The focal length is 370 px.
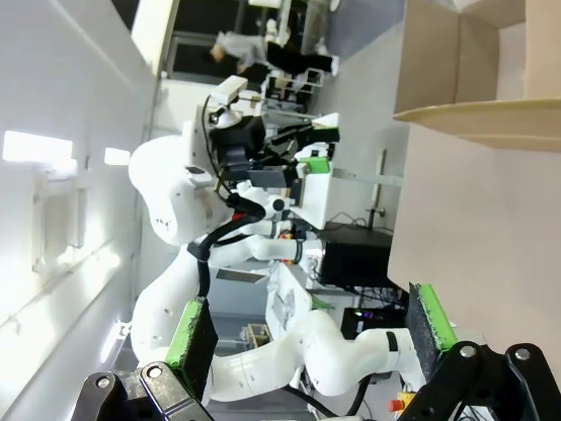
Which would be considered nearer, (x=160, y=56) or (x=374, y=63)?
(x=374, y=63)

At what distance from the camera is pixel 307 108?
491.5 cm

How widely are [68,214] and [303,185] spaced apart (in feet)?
6.639

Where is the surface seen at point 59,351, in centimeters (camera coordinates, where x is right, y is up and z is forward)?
(-192.4, -120.5, 262.2)

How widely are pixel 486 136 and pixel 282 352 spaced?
0.614m

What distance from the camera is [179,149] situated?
0.541m

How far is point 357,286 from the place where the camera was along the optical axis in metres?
1.992

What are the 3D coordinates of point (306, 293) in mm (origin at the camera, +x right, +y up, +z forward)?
(130, -425, 1842)

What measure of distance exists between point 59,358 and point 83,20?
2.827 m

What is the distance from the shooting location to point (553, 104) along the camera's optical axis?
0.256 m

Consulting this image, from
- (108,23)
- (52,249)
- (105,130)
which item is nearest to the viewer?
(52,249)

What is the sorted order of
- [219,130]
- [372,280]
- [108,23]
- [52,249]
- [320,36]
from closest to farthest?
1. [219,130]
2. [372,280]
3. [52,249]
4. [108,23]
5. [320,36]

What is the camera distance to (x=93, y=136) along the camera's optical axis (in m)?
3.135

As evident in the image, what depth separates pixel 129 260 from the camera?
477.2 centimetres

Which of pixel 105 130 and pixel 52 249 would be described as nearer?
pixel 52 249

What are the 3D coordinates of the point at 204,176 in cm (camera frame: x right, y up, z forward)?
(-11.0, 4.9, 52.0)

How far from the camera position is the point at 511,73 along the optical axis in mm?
558

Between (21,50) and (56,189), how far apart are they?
115.0 centimetres

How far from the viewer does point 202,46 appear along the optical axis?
204.84 inches

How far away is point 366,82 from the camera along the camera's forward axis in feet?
10.726

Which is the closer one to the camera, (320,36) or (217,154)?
(217,154)

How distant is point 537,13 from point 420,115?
229mm

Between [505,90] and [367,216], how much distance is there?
2.481 m
